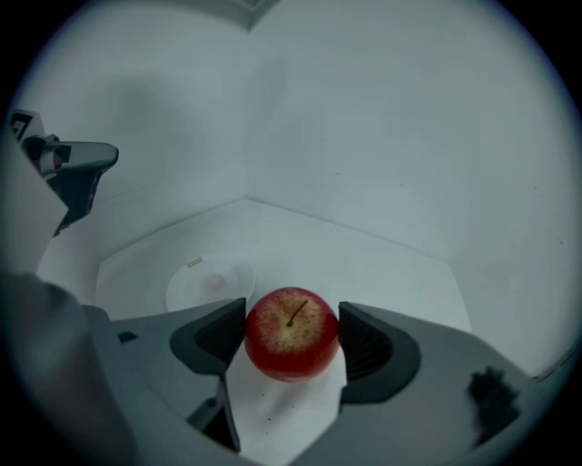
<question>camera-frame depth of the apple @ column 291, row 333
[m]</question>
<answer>approx. 0.065 metres</answer>
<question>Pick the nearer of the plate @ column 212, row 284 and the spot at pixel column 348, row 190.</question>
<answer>the plate @ column 212, row 284</answer>
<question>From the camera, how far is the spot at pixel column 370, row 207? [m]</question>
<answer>approx. 0.352 metres</answer>
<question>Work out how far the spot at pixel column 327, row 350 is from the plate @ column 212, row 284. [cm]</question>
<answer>approx. 20.9 centimetres</answer>
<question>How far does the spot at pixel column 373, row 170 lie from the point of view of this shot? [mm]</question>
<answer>approx. 311 millimetres</answer>
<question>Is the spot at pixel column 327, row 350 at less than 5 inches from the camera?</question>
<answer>yep</answer>
